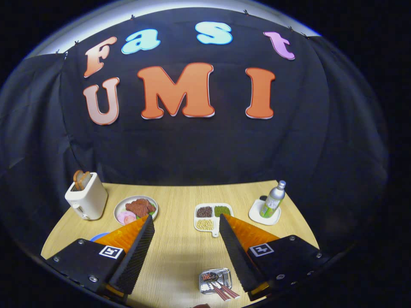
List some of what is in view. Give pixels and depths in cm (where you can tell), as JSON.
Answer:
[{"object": "wooden table", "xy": [183, 252], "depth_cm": 33.3}, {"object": "silvery container", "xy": [215, 279]}]

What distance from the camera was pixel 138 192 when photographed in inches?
24.41

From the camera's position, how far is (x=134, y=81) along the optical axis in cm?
51.8

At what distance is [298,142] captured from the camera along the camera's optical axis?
68.0cm

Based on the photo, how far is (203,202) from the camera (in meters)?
0.565

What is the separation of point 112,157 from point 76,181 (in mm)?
383

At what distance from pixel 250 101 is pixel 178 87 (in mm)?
323

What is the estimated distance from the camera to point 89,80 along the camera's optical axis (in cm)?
48.2

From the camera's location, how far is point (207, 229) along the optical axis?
1.372ft

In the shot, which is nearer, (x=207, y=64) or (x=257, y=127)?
(x=207, y=64)

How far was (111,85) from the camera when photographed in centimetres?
51.5

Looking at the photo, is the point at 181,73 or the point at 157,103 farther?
the point at 157,103

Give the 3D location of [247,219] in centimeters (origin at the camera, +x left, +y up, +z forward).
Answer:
(-16.7, -28.2, 46.2)

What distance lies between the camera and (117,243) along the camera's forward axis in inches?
2.70

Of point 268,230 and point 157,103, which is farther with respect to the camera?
point 157,103

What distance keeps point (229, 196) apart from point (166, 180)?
0.396m

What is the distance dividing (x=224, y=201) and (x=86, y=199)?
56.1 cm

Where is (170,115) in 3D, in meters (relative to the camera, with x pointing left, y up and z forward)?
(0.157, 0.206, 0.608)
